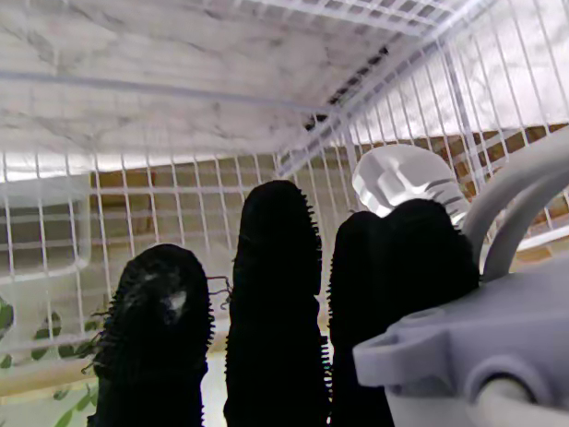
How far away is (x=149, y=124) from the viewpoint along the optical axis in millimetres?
422

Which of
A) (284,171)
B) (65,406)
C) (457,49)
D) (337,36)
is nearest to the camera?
(337,36)

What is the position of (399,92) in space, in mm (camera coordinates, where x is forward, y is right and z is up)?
(421, 99, 103)

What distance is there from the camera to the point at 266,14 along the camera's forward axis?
11.88 inches

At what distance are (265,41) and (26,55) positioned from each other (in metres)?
0.131

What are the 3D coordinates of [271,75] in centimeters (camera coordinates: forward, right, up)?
(36.8, -0.6, 9.7)

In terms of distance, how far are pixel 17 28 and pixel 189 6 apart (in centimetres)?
8.5

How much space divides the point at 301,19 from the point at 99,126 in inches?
7.36

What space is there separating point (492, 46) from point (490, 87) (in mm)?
75

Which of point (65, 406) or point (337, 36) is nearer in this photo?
point (337, 36)

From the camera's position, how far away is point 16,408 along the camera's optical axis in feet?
2.194

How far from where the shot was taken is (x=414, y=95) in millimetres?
428

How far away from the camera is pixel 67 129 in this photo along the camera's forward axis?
0.412 metres

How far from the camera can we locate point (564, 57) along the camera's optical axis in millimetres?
392

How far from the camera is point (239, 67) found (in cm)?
35.6

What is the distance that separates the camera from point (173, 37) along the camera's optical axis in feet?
1.031

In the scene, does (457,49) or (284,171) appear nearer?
(457,49)
